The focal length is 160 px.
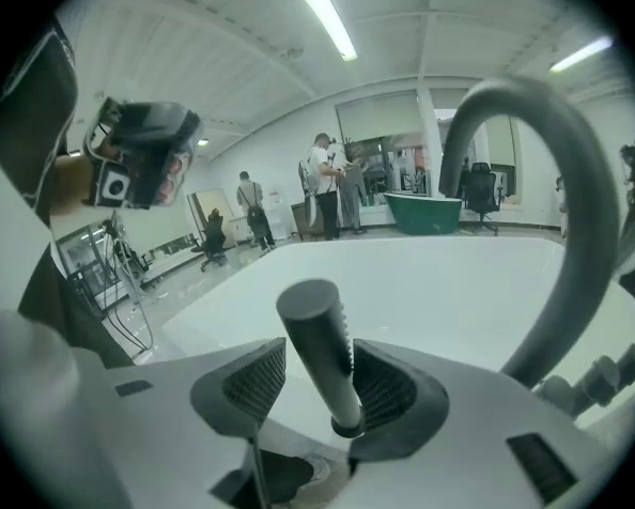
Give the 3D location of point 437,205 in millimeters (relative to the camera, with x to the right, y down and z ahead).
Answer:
(1649, -682, 1872)

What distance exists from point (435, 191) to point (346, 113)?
2.081 metres

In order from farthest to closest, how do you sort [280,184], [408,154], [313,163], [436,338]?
[280,184], [408,154], [313,163], [436,338]

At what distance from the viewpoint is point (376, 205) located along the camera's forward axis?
286.7cm

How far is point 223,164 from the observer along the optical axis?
363.4 cm

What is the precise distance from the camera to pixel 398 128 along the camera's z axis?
222.2 cm

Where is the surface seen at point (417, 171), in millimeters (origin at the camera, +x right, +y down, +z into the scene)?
(1802, -1519, 2477)

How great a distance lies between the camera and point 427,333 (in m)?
0.571

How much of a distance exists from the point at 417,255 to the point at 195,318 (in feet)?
2.657

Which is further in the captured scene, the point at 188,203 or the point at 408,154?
the point at 188,203

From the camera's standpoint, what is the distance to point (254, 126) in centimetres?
277.7

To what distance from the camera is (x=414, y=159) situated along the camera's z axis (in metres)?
2.394

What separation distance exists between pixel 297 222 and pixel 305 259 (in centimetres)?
252.4

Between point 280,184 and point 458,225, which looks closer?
point 458,225

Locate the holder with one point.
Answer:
[349,422]

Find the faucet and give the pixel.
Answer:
(589,199)

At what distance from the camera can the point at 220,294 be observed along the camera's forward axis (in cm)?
50.1

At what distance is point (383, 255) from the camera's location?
619mm

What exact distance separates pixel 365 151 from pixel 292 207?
1720 millimetres
